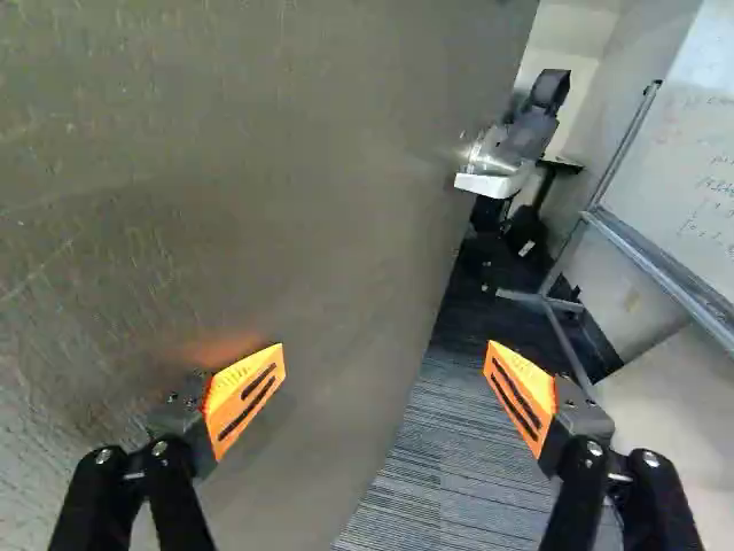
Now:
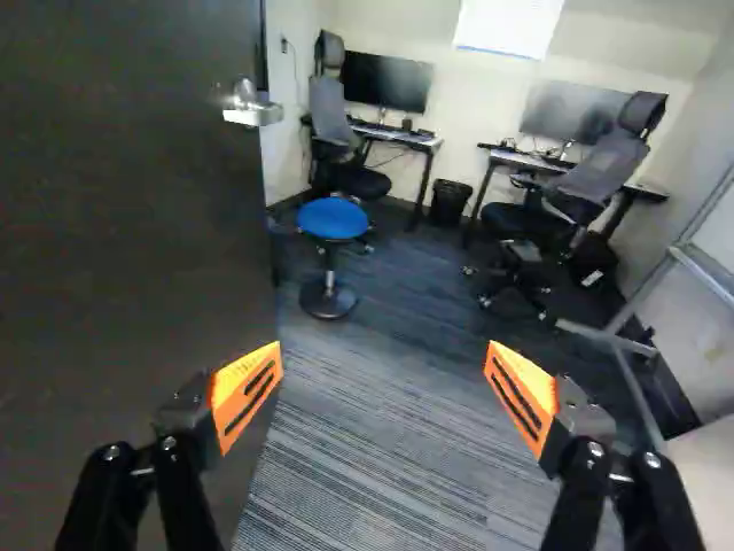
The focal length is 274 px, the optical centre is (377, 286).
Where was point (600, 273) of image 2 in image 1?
[532, 243]
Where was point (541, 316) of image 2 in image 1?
[484, 287]
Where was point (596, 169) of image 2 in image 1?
[517, 146]
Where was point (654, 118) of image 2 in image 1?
[560, 93]
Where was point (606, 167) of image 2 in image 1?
[525, 143]
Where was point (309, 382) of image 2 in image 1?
hidden
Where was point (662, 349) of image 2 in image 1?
[586, 305]
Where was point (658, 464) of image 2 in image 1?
on the gripper
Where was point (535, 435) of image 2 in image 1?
on the gripper
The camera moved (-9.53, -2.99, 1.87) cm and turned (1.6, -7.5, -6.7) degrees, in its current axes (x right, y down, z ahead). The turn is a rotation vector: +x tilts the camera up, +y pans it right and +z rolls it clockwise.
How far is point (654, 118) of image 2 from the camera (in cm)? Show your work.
Match in image 1: (560, 93)
Lens distortion: too large to triangulate
Estimated depth ≈ 130.6 cm
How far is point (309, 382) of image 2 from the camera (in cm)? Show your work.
Match in image 1: hidden, so can't triangulate
Estimated depth ≈ 117.6 cm
